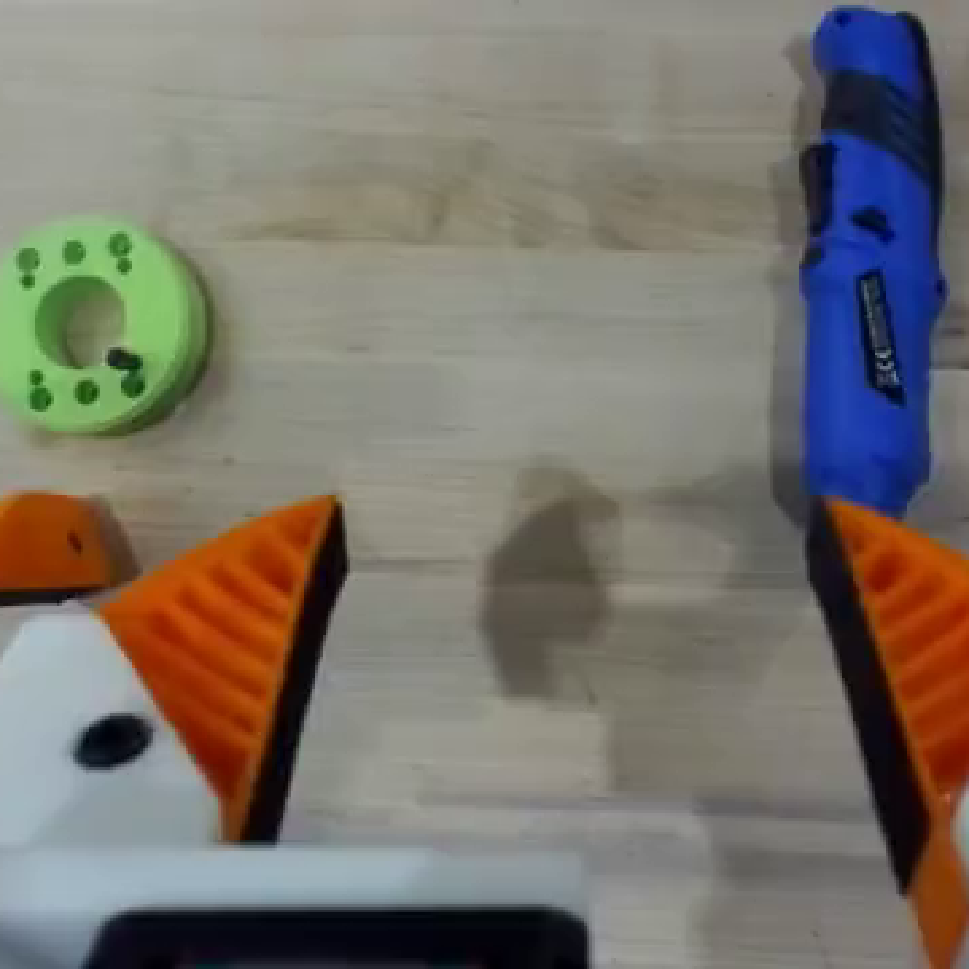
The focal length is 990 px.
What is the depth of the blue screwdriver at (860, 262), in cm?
36.9
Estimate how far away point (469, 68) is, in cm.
41.9
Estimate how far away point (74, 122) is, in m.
0.424
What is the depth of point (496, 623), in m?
0.402
